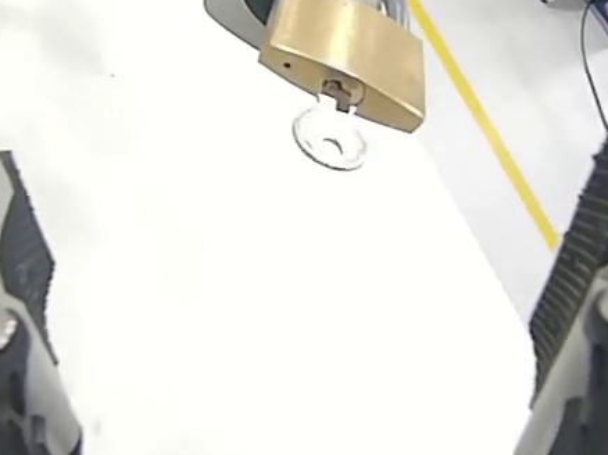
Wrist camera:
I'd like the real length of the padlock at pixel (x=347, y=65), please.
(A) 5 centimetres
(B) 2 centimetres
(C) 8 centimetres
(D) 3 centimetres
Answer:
(A)
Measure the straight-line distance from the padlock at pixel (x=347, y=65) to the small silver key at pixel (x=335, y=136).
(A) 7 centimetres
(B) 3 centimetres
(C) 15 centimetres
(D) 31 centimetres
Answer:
(D)
